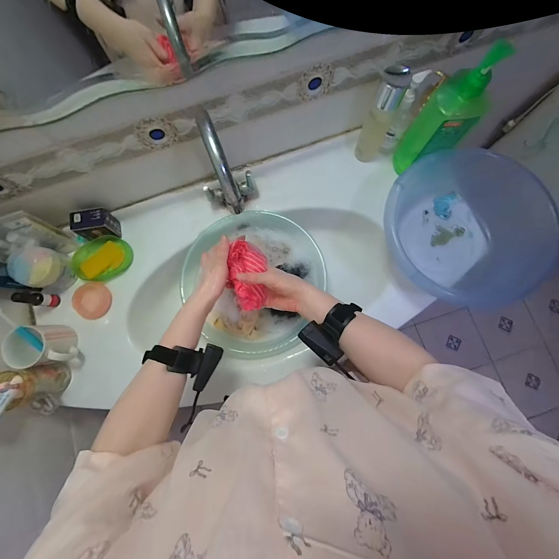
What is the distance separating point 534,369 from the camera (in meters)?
1.248

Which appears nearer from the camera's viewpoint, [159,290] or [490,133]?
[159,290]

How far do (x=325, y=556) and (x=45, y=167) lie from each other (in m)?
0.644

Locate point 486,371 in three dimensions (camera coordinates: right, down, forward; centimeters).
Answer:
(99.6, 44.3, 123.0)

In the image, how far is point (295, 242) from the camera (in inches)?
24.63

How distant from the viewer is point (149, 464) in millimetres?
302

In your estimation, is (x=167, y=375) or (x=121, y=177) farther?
(x=121, y=177)

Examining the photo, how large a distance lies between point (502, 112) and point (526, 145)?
4.82 inches

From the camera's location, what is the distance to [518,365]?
49.66 inches

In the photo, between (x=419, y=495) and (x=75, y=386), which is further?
(x=75, y=386)

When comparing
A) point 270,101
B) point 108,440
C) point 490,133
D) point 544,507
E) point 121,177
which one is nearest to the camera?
point 544,507

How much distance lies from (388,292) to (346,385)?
30.9cm

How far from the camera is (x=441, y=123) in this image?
46.1cm

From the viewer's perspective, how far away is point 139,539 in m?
0.214

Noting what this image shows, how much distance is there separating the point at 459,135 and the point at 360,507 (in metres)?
0.600

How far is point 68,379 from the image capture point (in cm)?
55.2

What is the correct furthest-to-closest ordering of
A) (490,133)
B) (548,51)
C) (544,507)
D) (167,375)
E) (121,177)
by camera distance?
(490,133)
(548,51)
(121,177)
(167,375)
(544,507)

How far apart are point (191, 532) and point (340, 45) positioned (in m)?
0.632

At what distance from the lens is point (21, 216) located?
477mm

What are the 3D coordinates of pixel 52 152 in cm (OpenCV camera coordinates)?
(-37.9, -21.1, 42.7)

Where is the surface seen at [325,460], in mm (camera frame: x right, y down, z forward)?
(40, 158, 223)

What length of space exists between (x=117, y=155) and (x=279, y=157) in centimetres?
33.5

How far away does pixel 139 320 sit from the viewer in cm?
59.2
